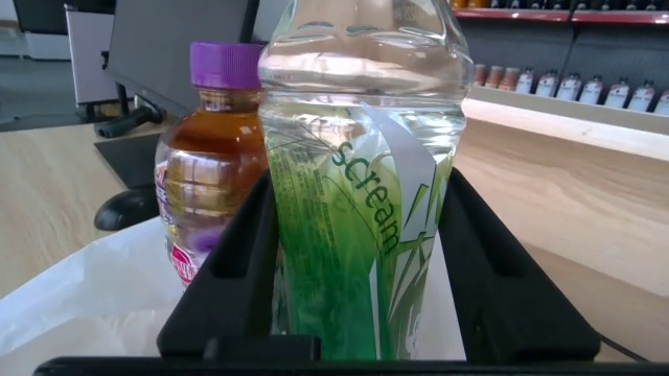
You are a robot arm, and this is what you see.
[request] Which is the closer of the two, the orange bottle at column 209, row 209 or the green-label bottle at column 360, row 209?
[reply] The green-label bottle.
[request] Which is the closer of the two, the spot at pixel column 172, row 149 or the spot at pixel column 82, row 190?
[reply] The spot at pixel column 172, row 149.
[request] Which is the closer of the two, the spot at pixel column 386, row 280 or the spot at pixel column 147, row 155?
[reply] The spot at pixel column 386, row 280.
